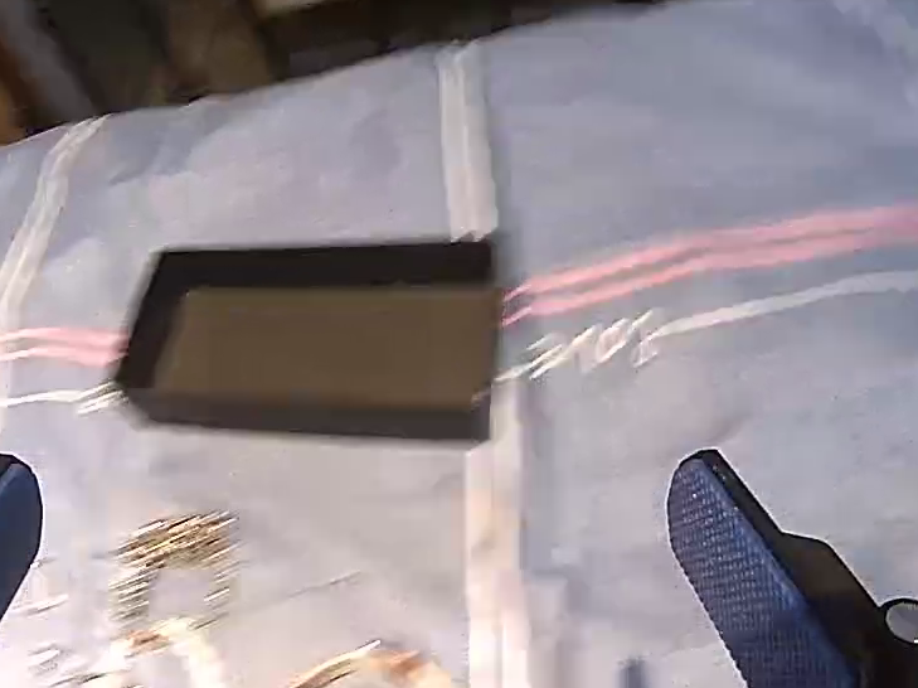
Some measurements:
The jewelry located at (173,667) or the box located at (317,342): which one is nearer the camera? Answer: Out of the jewelry located at (173,667) and the box located at (317,342), closest to the camera is the jewelry.
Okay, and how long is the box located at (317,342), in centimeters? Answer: The maximum extent of the box located at (317,342) is roughly 20.3 centimetres.
